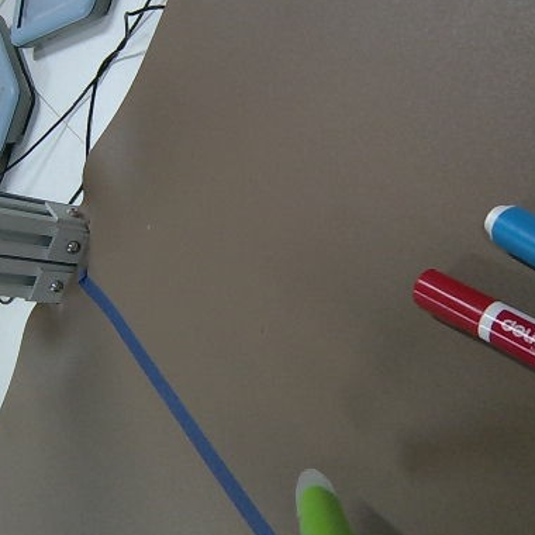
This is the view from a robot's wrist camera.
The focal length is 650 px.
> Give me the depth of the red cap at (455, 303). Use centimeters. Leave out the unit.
24.2
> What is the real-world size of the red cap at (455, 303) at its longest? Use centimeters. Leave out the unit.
2.8
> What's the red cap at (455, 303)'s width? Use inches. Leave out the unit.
0.6
